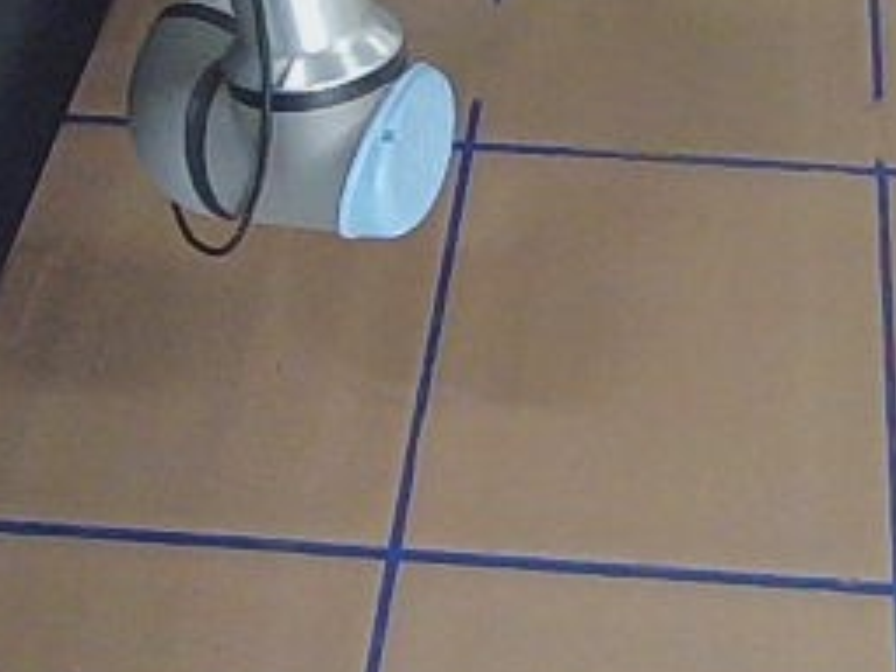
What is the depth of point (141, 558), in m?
1.022
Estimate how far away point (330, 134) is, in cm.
80.5
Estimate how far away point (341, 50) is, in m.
0.795
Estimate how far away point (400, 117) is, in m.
0.807
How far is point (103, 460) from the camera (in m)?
1.067
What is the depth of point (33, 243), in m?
1.189
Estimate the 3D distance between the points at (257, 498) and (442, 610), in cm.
18.3
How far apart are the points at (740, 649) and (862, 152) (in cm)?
49.4
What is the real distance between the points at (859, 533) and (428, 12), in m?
0.686
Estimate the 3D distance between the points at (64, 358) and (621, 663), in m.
0.549
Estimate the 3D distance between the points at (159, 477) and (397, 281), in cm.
25.6
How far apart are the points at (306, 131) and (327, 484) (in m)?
0.380
